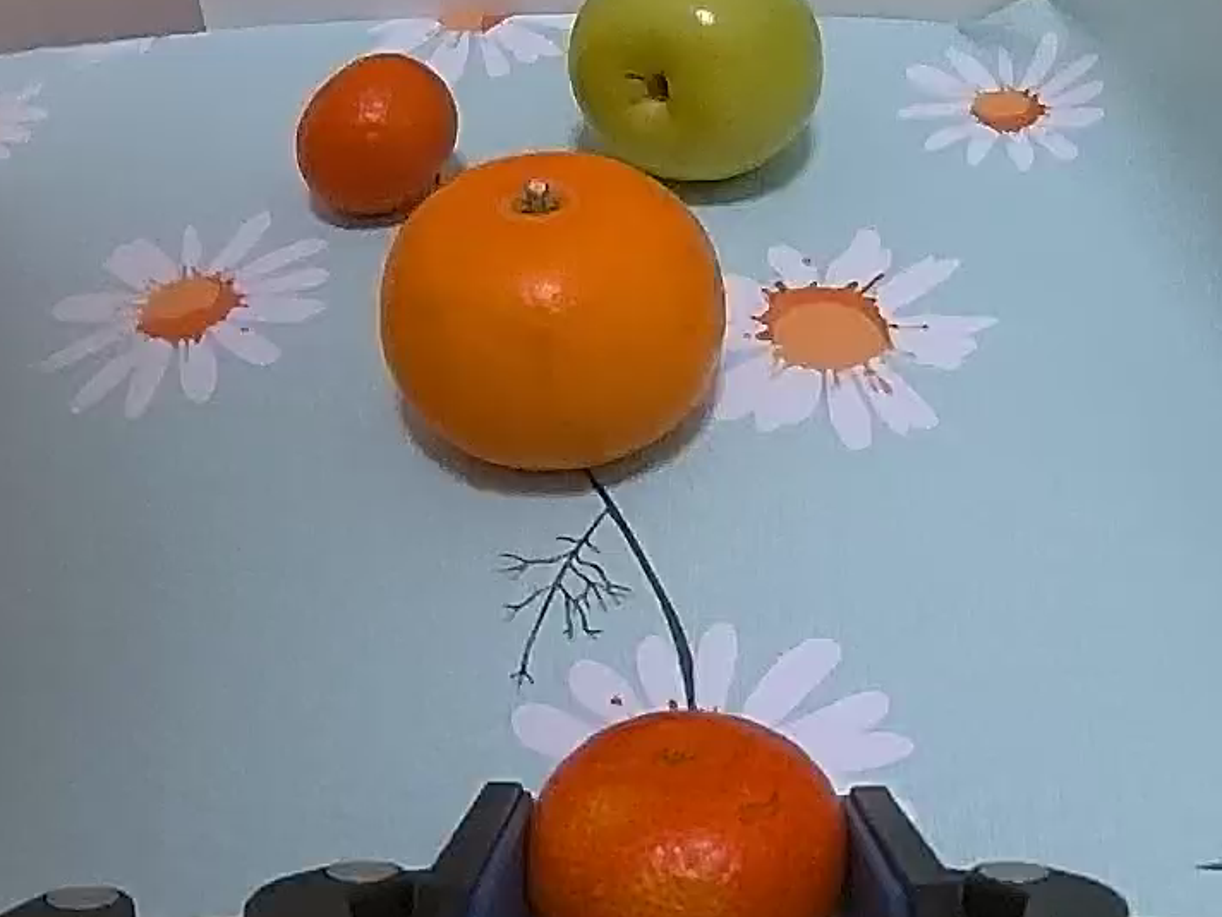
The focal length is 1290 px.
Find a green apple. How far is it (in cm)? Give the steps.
Position in the image: (692, 48)
Edges: (570, 61), (821, 61)
Size in pixels = 821 - 570 = 251 px
Actual size ≈ 5.4 cm
Distance = focal length · actual size / size in pixels = 1290 · 5.4 / 251 = 27.8 cm
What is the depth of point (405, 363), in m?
0.211
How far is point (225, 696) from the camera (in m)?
0.192
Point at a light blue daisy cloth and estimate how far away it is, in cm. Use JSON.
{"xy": [1064, 505], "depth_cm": 21.6}
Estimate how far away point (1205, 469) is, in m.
0.220
